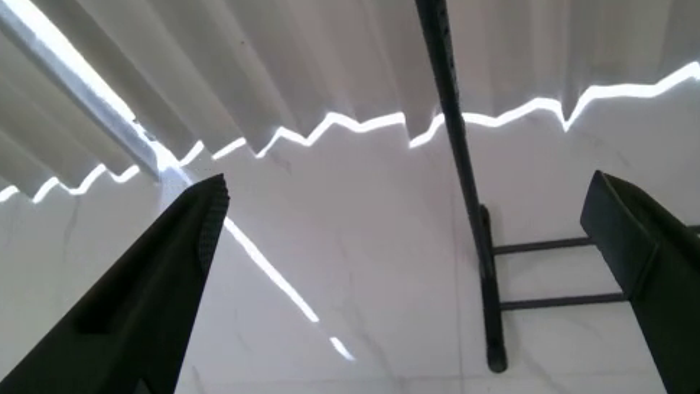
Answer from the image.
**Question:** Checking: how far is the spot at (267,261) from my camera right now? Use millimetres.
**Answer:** Maybe 1286 millimetres.

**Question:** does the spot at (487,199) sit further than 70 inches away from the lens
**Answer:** no

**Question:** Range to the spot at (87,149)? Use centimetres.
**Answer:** I'd estimate 163.3 centimetres.

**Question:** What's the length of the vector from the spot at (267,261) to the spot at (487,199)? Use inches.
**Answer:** About 23.9 inches.

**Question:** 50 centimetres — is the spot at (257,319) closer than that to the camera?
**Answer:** no

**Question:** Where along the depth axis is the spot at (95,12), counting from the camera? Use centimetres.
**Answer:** About 121.5 centimetres.

